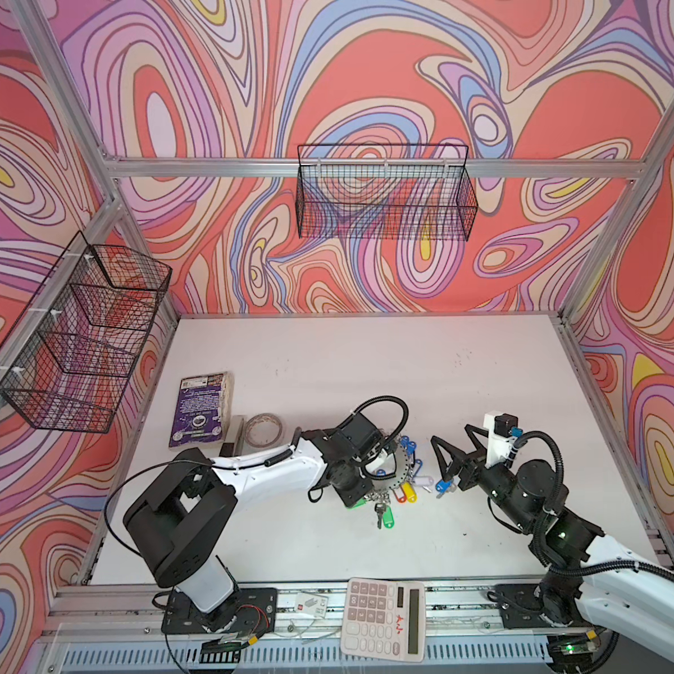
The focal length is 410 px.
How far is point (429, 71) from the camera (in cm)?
81.8
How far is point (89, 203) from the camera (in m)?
0.89
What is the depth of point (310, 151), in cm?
92.5
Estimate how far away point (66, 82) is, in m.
0.78
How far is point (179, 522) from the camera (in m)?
0.46
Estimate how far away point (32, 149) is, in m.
0.73
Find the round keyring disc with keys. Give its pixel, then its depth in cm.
(405, 486), 89.7 cm
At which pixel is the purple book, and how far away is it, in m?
(201, 417), 0.976 m
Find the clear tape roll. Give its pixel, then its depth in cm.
(264, 417), 99.4 cm
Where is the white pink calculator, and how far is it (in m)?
(381, 619), 0.720 m
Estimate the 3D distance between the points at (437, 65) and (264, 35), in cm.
33.4
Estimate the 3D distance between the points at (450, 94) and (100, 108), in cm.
71.4
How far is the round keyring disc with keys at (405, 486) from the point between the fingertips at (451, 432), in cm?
19.5
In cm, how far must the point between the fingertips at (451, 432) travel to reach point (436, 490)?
18.9
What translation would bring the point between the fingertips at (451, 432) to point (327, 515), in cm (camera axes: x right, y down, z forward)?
-24.0, 18.9, 7.7
